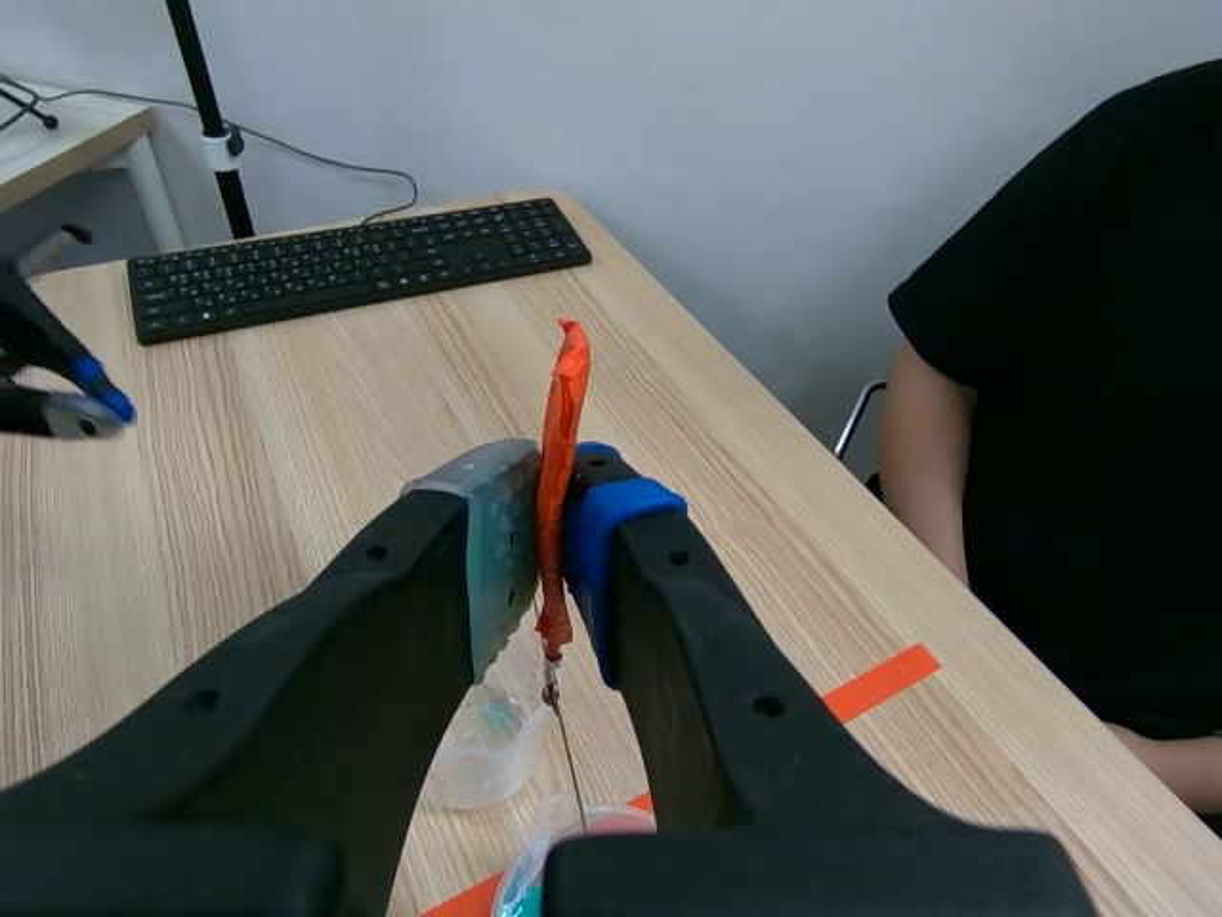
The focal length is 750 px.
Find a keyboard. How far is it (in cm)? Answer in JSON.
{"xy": [205, 291], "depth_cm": 65.3}
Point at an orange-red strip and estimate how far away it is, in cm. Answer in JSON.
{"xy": [881, 682], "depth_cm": 46.5}
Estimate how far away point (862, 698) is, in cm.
45.7
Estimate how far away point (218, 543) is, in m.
0.49
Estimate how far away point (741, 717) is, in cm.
6.5
